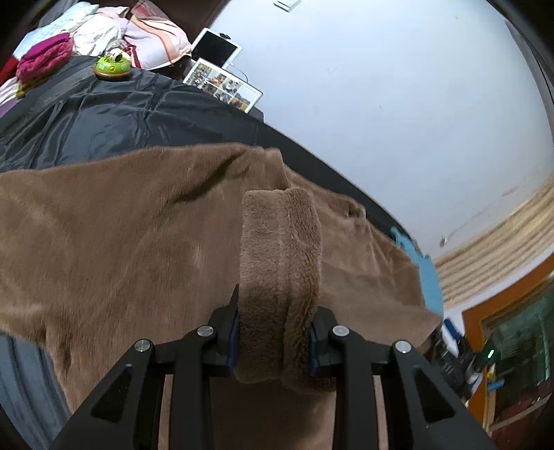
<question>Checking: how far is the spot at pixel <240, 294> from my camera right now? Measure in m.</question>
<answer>0.092 meters</answer>
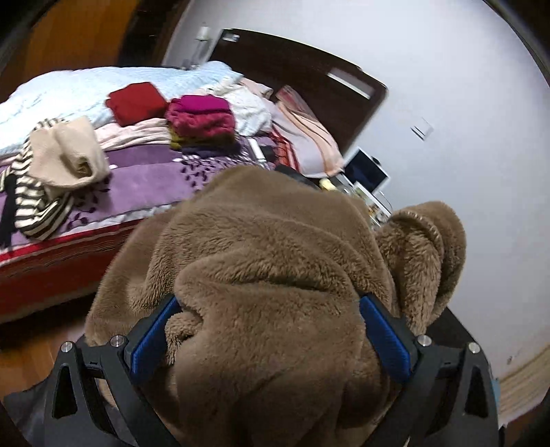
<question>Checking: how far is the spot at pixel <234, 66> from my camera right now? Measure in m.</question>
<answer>1.340 meters</answer>
